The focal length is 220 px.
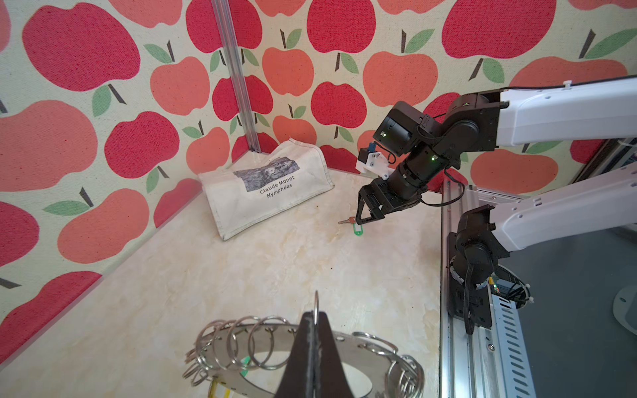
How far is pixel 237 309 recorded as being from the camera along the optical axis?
1.477 feet

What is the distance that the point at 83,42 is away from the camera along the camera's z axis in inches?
17.46

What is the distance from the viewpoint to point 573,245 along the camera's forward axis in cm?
51.6

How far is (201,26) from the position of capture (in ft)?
2.139

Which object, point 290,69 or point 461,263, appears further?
point 290,69

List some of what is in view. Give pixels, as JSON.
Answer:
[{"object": "keyring", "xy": [372, 355]}]

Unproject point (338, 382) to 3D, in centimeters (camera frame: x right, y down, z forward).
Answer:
(0.7, 4.7, 6.0)

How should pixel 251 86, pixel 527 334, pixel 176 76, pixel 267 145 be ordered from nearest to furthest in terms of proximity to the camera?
pixel 527 334 < pixel 176 76 < pixel 251 86 < pixel 267 145

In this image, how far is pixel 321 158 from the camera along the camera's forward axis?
0.699m

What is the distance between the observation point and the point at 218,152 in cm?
80.4

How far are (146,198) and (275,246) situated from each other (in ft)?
1.249

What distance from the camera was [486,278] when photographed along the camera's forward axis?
1.416 ft

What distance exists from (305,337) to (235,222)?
542 mm

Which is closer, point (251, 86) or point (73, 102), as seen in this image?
point (73, 102)

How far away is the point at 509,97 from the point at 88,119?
751 mm

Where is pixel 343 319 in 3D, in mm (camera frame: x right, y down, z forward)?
(58, 224, 427)

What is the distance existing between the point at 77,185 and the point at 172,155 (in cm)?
21.9

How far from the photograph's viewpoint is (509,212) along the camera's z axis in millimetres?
364
